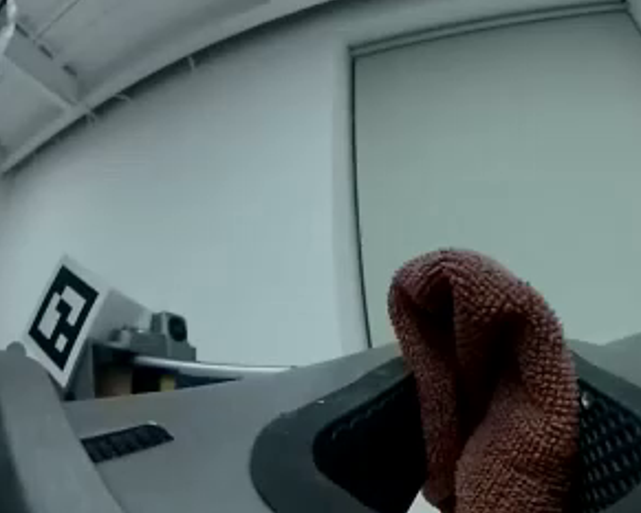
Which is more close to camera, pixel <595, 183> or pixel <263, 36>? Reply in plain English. Comparing pixel <595, 183> with pixel <263, 36>, the nearer to the camera is pixel <595, 183>.
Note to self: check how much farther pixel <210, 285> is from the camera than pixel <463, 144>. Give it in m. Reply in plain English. The distance from the camera to pixel <210, 285> exceeds that to pixel <463, 144> by 0.22 meters.
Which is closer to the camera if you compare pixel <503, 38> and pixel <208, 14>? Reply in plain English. Measured from the camera, the closer of pixel <503, 38> and pixel <208, 14> is pixel <503, 38>.
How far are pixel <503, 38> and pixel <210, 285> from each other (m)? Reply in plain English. Pixel <503, 38> and pixel <210, 285> sit about 1.68 meters from each other.
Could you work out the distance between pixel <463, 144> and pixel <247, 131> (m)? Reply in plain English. Pixel <463, 144> and pixel <247, 131> sit about 0.96 meters from each other.
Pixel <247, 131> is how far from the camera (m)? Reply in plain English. The distance between the camera and pixel <247, 131> comes out to 1.52 meters.
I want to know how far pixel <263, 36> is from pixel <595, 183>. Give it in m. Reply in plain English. Between pixel <263, 36> and pixel <595, 183>, the distance is 1.83 meters.
